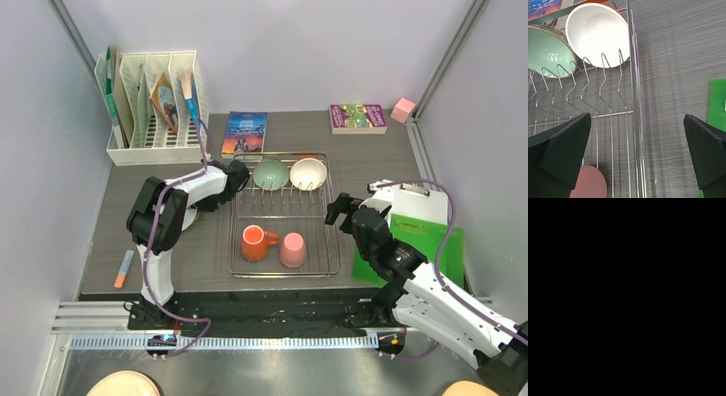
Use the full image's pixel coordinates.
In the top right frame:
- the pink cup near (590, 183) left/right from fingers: left by 7 centimetres
